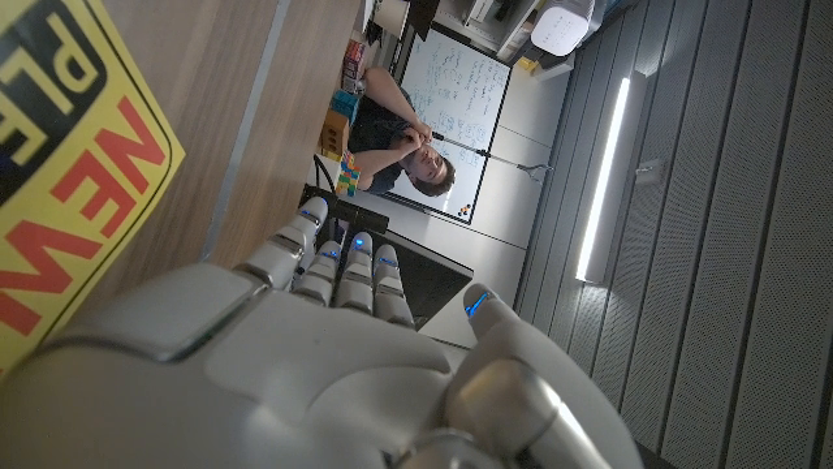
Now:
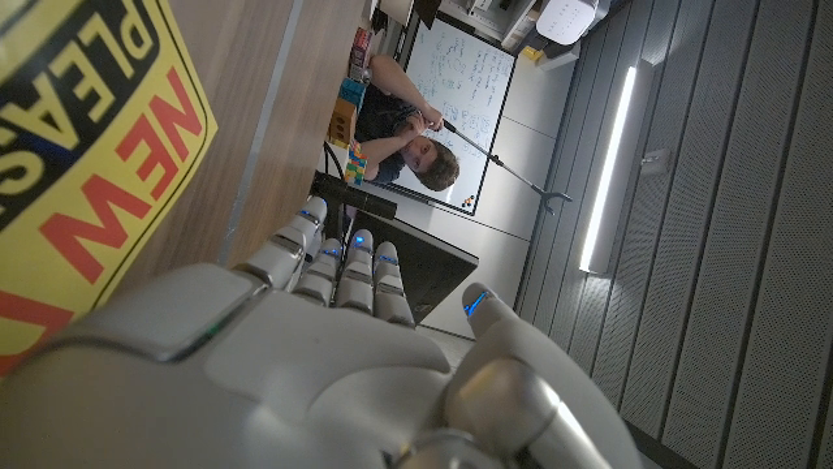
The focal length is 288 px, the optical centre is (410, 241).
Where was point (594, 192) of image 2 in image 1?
[589, 201]
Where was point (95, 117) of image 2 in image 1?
[21, 160]
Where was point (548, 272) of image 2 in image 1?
[545, 281]
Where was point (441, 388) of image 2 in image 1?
on the gripper
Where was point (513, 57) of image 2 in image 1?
[508, 68]
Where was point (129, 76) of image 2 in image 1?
[67, 111]
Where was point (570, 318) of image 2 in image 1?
[568, 325]
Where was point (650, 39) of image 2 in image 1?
[643, 51]
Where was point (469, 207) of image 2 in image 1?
[465, 216]
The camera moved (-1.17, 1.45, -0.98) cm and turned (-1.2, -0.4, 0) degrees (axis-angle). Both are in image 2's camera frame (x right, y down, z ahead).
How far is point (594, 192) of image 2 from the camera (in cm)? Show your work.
Same point in image 1: (589, 201)
Lens distortion: small
With the camera's turn undone = (589, 201) rotated by (1.2, 0.4, 0) degrees = (592, 195)
Disparity in y = 195 - 192 = 3 px, too small to triangulate
Depth ≈ 194.2 cm
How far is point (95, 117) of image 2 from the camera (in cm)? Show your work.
Same point in image 1: (21, 160)
Lens distortion: small, but non-square pixels can throw off triangulation
Depth ≈ 10.2 cm
